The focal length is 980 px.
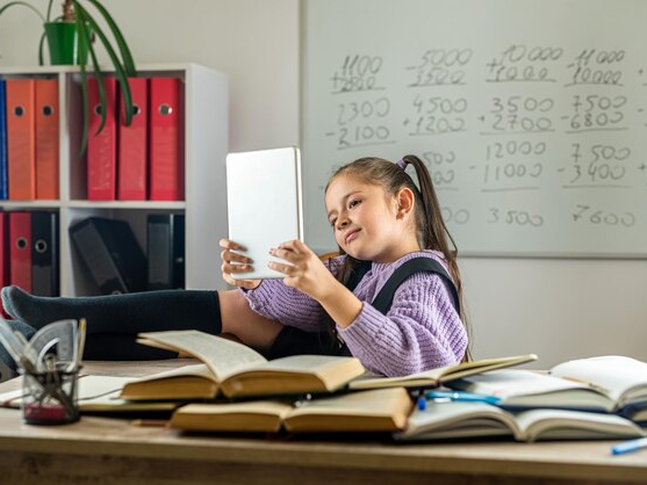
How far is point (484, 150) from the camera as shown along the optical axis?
307 centimetres

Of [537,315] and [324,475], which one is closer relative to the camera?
[324,475]

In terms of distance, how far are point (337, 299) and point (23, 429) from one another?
1.81ft

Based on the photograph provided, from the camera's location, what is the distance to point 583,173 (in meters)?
3.01

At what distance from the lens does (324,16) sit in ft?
10.4

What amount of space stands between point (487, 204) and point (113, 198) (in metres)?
1.17

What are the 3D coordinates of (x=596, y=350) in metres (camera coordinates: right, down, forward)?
(0.85, 0.34, 3.07)

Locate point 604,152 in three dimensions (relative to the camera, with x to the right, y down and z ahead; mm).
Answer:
(860, -275, 2996)

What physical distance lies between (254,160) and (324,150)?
59.0 inches

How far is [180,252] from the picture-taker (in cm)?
304

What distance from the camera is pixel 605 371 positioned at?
1347 millimetres

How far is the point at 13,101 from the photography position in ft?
10.0

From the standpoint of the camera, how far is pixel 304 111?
3.20 metres

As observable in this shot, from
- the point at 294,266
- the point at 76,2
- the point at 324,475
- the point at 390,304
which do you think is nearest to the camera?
the point at 324,475

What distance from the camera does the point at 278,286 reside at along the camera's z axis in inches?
84.8

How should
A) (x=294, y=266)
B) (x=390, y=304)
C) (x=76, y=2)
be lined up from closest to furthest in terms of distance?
(x=294, y=266), (x=390, y=304), (x=76, y=2)

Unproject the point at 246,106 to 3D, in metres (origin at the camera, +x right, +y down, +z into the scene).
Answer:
(-0.26, -0.45, 3.25)

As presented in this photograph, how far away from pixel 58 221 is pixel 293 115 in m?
0.83

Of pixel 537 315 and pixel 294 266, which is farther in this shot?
pixel 537 315

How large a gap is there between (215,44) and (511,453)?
2.46 m

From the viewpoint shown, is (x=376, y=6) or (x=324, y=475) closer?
(x=324, y=475)

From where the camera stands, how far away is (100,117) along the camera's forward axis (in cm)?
301

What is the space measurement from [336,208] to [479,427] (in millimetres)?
956
